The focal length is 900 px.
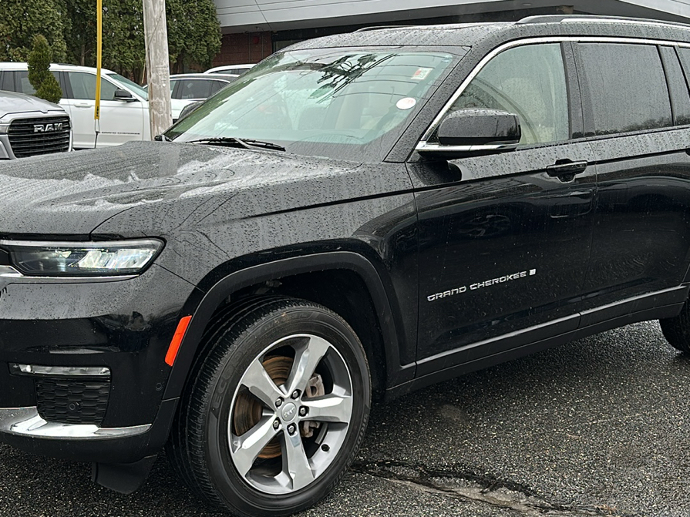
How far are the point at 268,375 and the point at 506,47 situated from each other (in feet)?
6.04

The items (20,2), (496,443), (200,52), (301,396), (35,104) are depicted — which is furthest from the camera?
(200,52)

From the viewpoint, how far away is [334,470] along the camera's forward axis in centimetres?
333

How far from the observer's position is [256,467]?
129 inches

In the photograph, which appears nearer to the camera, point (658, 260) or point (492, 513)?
point (492, 513)

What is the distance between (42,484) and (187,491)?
1.88 feet

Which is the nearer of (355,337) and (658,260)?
(355,337)

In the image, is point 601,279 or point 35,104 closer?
point 601,279

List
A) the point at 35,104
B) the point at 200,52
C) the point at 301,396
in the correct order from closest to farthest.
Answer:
the point at 301,396, the point at 35,104, the point at 200,52

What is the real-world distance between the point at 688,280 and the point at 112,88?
11532mm

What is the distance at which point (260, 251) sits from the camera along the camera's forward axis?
118 inches

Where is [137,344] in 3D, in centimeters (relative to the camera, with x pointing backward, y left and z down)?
(-276, 64, 27)

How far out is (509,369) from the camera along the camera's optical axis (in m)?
4.97

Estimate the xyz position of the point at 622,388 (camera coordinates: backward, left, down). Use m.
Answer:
(-4.70, -1.44, 0.68)

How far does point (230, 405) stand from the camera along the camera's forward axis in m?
2.99

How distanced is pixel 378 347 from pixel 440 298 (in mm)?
325

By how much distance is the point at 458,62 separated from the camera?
12.4ft

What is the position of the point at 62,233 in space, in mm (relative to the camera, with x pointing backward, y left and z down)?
(-2757, 870, -78)

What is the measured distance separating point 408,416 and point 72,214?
6.70 ft

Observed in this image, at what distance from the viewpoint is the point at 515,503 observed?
3382 mm

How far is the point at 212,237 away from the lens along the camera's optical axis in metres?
2.91

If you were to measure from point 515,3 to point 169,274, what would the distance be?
24.8m

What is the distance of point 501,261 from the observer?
3771 millimetres
